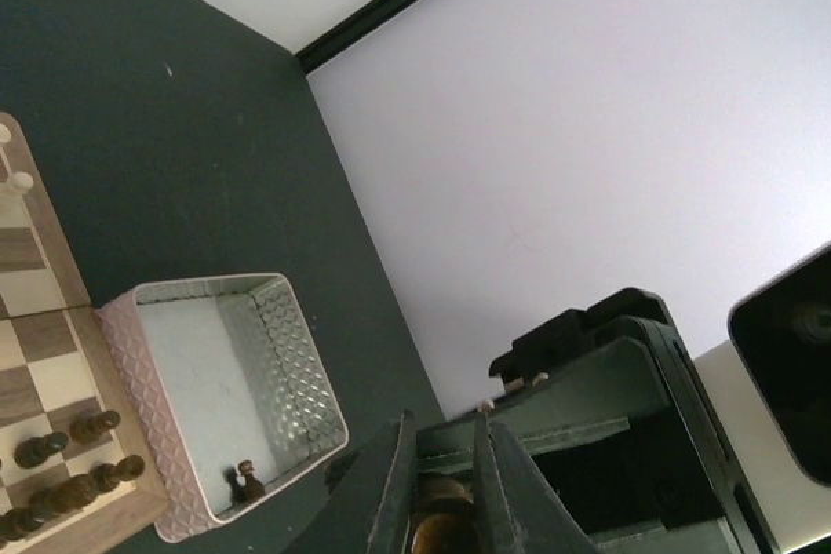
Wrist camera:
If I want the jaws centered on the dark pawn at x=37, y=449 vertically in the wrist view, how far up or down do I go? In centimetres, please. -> 13.8 down
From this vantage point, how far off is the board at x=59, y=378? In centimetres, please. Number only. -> 31.7
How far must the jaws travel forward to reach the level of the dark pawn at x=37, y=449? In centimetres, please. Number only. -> 13.4
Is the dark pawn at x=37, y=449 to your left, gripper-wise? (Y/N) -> Y
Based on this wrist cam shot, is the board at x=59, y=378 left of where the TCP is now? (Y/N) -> Y
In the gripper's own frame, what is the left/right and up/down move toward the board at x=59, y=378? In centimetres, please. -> 23.0 left, then 12.8 down
